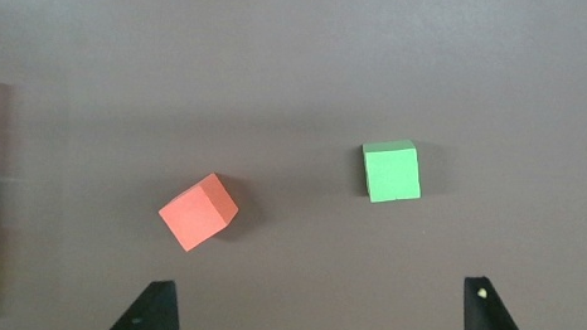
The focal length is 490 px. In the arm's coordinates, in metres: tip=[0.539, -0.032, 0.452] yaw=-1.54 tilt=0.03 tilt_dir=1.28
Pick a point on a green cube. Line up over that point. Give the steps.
Green cube: pixel (389, 171)
Spot straight below the gripper: (352, 116)
Offset right in the picture ~ 0.043 m
Offset up in the picture ~ -0.057 m
Picture right, in the arm's axes = (cos(yaw), sin(yaw)) = (cos(-1.54), sin(-1.54)) = (0.031, -1.000)
Picture up, in the arm's axes = (-sin(yaw), cos(yaw)) = (1.000, 0.031)
Move = offset right * picture right + offset up * picture up = 0.043 * (0.031, -1.000) + (-0.057) * (1.000, 0.031) = (-0.056, -0.045) m
Goal = tip + move = (0.539, -0.032) + (-0.056, -0.045) = (0.483, -0.077) m
Distance to move = sqrt((-0.056)**2 + (-0.045)**2) = 0.072 m
Lined up to begin with (within 0.02 m)? 0.072 >= 0.02, so no
